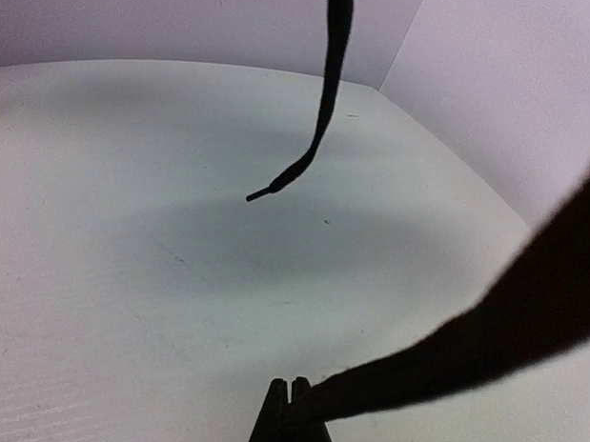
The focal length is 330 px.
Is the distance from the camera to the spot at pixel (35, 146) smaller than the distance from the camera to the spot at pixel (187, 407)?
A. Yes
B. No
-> B
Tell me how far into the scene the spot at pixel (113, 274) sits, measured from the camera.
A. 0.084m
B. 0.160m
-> B
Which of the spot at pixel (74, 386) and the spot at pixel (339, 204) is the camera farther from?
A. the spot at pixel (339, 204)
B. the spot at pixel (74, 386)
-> A
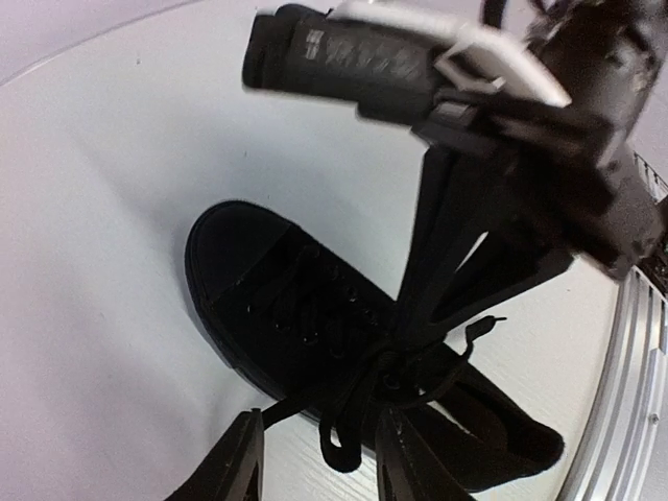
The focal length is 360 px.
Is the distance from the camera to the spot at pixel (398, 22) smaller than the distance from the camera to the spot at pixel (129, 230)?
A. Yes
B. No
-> A
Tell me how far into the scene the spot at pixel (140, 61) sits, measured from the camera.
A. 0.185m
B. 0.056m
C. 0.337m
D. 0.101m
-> C
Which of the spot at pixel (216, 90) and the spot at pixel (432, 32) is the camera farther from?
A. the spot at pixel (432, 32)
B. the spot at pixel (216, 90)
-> B
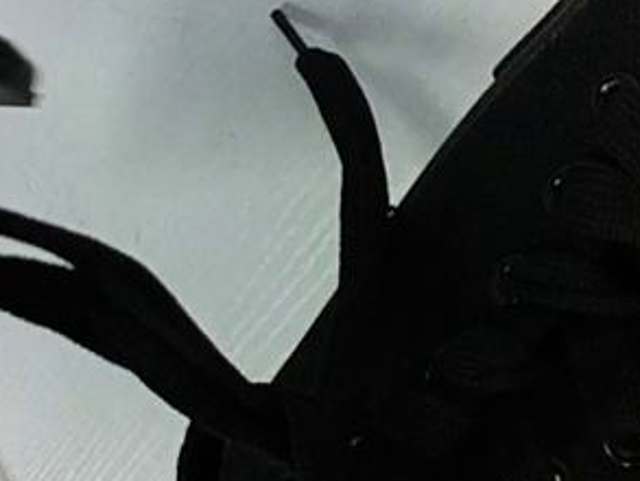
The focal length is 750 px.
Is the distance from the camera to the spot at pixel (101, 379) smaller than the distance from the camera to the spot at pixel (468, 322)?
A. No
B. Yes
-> A
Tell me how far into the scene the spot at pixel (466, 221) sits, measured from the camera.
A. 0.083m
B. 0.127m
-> B
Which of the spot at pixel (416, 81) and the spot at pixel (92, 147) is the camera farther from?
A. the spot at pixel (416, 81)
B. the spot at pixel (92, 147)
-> B
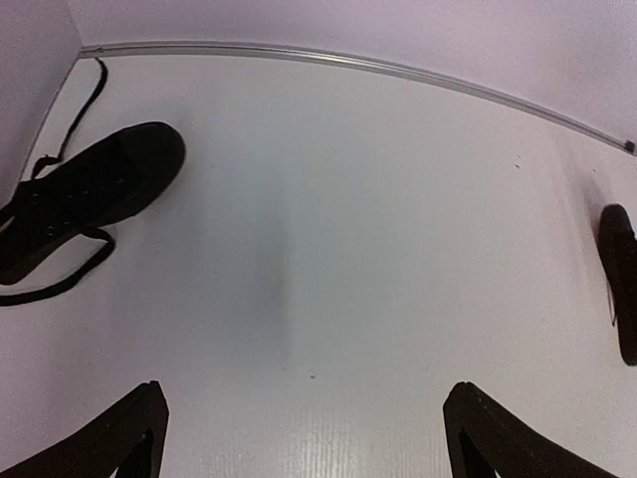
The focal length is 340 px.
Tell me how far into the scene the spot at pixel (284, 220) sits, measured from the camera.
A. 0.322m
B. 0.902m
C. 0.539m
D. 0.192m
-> A
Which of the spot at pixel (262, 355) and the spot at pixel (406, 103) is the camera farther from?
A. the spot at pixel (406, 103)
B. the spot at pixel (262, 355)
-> A
